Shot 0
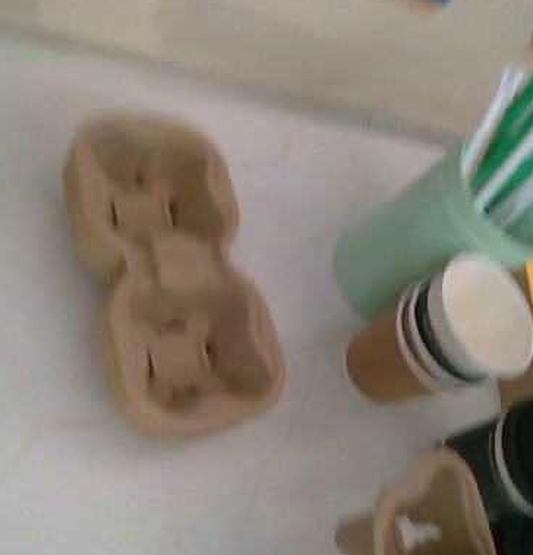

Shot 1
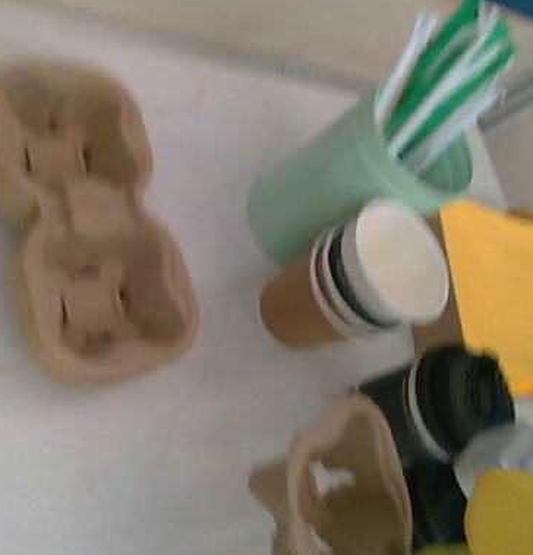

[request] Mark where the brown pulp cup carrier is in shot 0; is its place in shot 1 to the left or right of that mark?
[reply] left
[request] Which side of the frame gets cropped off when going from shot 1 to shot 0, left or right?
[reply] right
